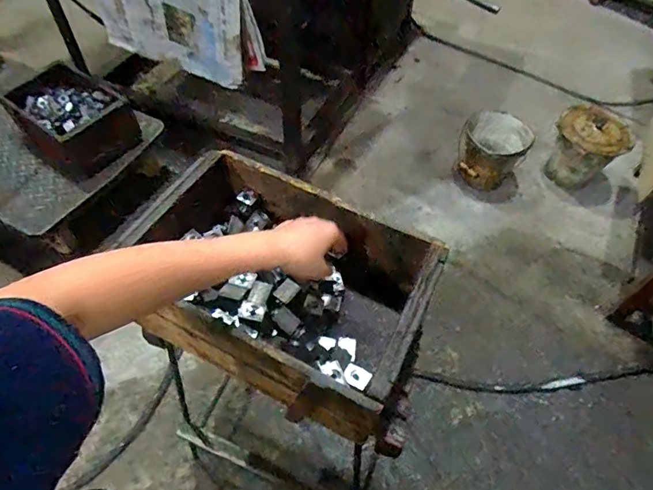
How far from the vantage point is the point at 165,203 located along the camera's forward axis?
585 millimetres

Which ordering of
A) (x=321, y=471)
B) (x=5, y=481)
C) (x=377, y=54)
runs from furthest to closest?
1. (x=377, y=54)
2. (x=321, y=471)
3. (x=5, y=481)

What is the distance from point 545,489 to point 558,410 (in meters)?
0.219

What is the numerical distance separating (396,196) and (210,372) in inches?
39.62

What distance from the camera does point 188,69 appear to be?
1643 millimetres

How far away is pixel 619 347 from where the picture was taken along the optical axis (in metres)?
1.396

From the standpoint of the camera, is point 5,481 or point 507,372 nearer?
point 5,481

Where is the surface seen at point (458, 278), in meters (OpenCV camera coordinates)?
(0.448, 0.114, 1.532)

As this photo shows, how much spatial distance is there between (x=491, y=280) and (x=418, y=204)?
14.94 inches

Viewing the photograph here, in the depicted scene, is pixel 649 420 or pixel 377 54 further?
pixel 377 54

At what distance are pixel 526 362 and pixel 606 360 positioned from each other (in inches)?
9.49

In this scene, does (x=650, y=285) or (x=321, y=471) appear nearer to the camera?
(x=321, y=471)

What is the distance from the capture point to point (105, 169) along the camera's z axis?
159.1 centimetres

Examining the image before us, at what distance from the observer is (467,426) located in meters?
1.251

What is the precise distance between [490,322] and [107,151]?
142.6 cm

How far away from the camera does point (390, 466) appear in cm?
119.3

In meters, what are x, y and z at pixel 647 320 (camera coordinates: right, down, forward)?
(1.019, 0.239, 1.433)

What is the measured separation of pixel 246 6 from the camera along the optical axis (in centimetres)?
141.3

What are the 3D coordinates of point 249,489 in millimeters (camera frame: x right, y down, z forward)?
(-195, 617, 1142)

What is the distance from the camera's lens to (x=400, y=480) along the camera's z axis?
117.2cm

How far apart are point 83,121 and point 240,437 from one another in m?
1.109

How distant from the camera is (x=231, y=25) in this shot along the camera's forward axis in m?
1.418

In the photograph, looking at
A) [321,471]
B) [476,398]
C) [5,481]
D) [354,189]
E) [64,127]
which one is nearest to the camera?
[5,481]
